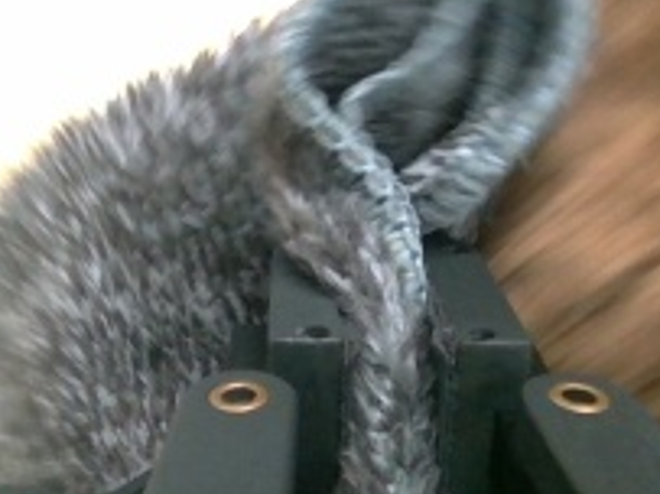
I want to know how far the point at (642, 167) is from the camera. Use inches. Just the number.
4.7

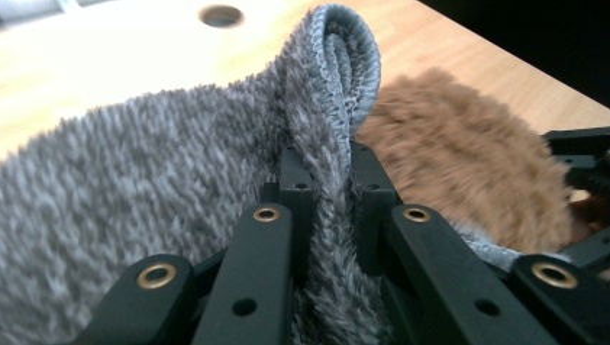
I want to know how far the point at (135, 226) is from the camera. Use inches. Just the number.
4.9

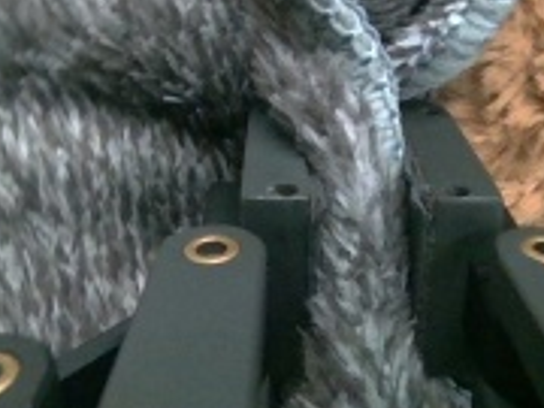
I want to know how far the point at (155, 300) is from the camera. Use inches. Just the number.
2.7

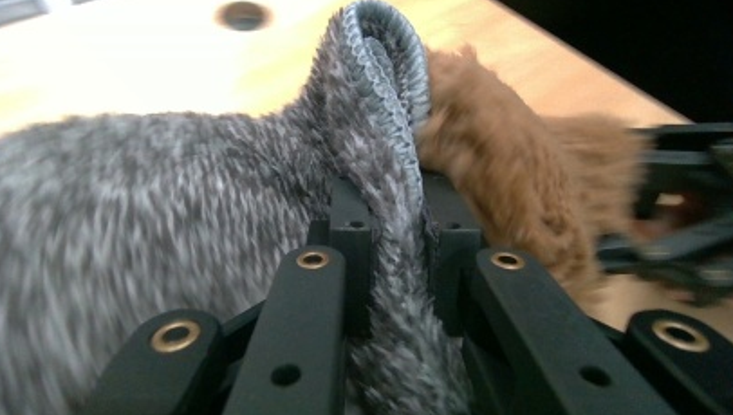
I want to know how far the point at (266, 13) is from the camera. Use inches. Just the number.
14.9

